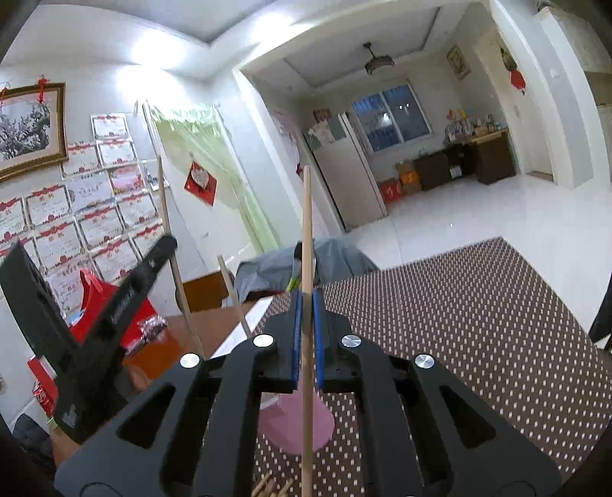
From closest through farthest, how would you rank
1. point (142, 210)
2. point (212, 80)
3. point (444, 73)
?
point (142, 210)
point (212, 80)
point (444, 73)

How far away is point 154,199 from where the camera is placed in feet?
4.52

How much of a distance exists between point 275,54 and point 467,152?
10.339 feet

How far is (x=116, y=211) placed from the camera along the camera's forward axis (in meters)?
1.08

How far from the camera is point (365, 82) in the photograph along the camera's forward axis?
3559 millimetres

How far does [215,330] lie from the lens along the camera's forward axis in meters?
0.64

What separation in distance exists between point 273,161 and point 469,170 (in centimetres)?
331.2

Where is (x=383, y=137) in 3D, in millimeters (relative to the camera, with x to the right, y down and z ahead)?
(1452, -1846, 3870)

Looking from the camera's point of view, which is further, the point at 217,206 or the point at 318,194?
the point at 318,194

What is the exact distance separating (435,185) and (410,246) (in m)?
2.13

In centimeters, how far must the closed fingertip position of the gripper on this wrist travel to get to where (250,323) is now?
53.0

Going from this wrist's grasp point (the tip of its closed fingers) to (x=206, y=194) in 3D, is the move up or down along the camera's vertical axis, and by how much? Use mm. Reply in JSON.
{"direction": "up", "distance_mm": 430}

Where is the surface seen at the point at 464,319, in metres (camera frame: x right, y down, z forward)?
(0.253, 0.126, 0.297)

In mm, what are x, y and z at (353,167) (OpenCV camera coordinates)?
(759, -1097, 3476)

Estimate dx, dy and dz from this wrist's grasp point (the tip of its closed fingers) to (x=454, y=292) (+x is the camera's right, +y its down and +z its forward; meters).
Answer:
(0.274, 0.061, 0.237)

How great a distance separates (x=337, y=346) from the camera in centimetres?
8.0

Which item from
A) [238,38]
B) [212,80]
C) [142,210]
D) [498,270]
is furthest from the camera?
[212,80]

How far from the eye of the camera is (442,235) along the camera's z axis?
210.2 centimetres

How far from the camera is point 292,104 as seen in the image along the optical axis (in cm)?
356.5

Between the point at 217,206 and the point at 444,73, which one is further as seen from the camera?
the point at 444,73

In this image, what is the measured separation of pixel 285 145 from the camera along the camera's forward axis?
105.66 inches

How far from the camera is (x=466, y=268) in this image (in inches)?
16.03

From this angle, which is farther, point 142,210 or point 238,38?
point 238,38

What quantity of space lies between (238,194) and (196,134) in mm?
762

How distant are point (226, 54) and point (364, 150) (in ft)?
9.62

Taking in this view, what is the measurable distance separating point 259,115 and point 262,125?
0.13 m

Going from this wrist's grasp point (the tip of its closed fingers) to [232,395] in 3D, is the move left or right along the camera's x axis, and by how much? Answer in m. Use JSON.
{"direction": "left", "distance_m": 0.021}
